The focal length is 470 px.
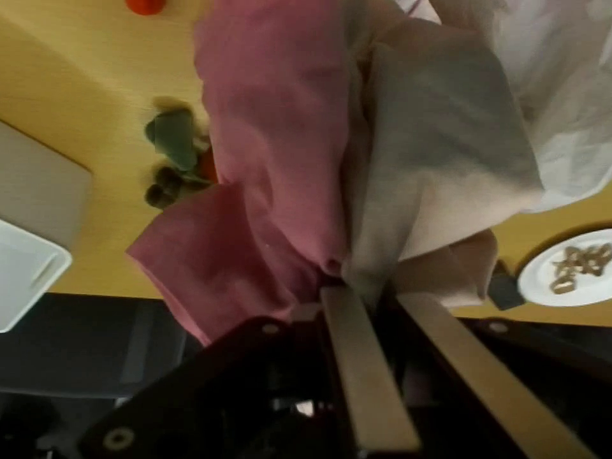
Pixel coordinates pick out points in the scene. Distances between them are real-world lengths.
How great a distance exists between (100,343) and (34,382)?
145 millimetres

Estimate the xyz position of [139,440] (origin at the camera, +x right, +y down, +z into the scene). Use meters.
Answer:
(-0.029, 0.036, 0.078)

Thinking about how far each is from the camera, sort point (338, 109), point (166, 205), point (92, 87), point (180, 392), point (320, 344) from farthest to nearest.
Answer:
point (166, 205), point (92, 87), point (338, 109), point (320, 344), point (180, 392)

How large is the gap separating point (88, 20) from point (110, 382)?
2.470 ft

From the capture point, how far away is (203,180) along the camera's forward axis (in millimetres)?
641

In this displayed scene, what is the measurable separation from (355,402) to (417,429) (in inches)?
0.47

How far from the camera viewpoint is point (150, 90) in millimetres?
587

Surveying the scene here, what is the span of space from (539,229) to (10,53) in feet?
2.676

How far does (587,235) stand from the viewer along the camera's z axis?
811 millimetres

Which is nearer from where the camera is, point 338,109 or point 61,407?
point 338,109

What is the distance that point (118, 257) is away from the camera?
2.773 ft

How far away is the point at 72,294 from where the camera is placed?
1.002 metres

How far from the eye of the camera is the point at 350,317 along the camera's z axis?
118 millimetres

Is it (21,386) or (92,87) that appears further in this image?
(21,386)

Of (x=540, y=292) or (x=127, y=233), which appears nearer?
(x=127, y=233)

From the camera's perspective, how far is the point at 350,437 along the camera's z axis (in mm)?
77

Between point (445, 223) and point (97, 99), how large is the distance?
57.3cm

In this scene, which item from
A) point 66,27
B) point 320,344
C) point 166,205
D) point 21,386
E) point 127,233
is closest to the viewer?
point 320,344

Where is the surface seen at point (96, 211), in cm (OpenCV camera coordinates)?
(-34.7, -2.9, 75.0)

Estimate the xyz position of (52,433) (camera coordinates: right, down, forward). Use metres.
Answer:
(-1.993, 1.605, 3.522)

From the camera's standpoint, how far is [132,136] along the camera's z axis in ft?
2.094

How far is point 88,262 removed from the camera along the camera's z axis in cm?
85.1

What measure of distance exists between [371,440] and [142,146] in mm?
646
